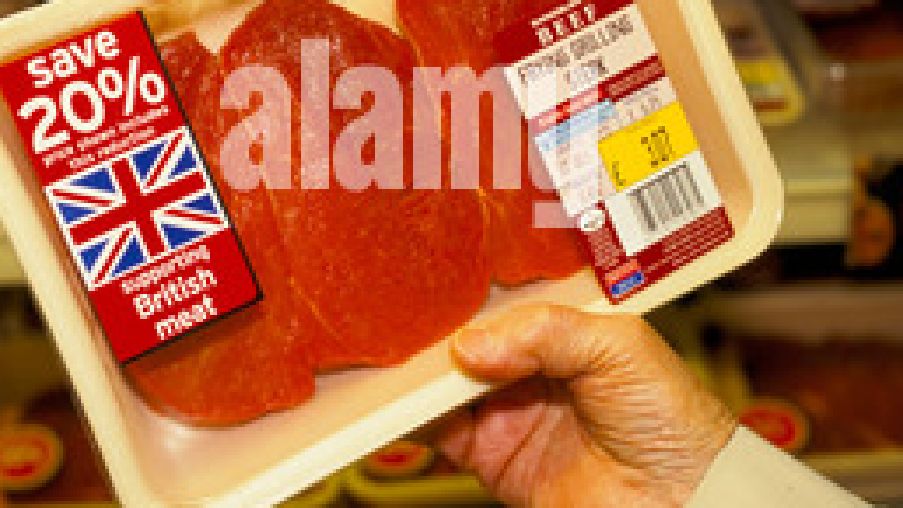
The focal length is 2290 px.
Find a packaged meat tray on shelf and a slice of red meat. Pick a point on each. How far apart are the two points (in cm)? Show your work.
Packaged meat tray on shelf: pixel (379, 176), depth ≈ 80.3 cm
Slice of red meat: pixel (243, 338), depth ≈ 78.6 cm
Gap in the image plane ≈ 7.2 cm
Depth gap = 80.3 - 78.6 = 1.7 cm
Total distance = sqrt(gap in the image plane^2 + depth gap^2) = sqrt(7.2^2 + 1.7^2) = 7.4 cm
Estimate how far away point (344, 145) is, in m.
0.800
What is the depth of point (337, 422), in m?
0.795
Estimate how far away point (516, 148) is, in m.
0.806
